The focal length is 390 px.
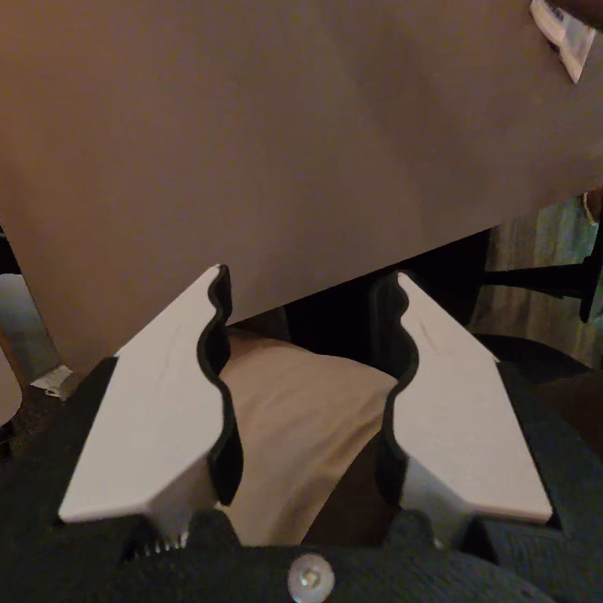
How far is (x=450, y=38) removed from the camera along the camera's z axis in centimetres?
44.3

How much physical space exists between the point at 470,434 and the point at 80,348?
1.020ft

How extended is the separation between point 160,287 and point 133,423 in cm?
27.0

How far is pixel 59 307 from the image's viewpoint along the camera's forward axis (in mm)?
295

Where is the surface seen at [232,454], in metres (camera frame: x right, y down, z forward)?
(-0.012, 0.029, 0.072)

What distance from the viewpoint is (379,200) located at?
440 millimetres

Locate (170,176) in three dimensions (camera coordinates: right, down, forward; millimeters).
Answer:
(-102, -97, 316)

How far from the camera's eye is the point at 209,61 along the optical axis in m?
0.313

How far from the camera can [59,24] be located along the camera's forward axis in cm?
26.0

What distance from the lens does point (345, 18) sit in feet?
1.205

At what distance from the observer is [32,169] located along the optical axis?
0.269 metres

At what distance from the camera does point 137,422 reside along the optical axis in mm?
77

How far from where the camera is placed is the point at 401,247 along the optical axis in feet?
1.558

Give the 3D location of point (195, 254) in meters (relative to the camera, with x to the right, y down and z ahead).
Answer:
(-0.089, -0.040, 0.341)
